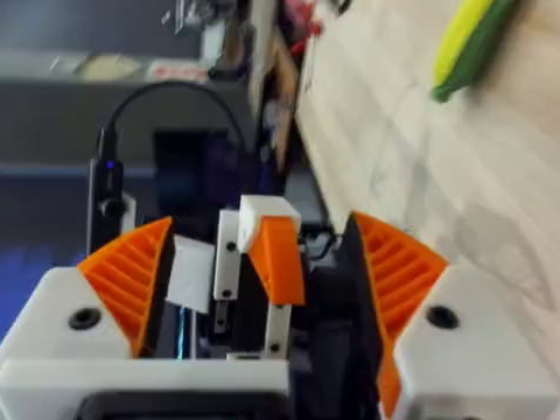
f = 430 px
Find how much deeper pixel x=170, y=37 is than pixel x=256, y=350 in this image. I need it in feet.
Approximately 12.2 feet
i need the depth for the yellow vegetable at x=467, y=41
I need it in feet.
Approximately 1.0 feet
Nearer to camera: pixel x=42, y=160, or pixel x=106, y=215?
Pixel x=106, y=215
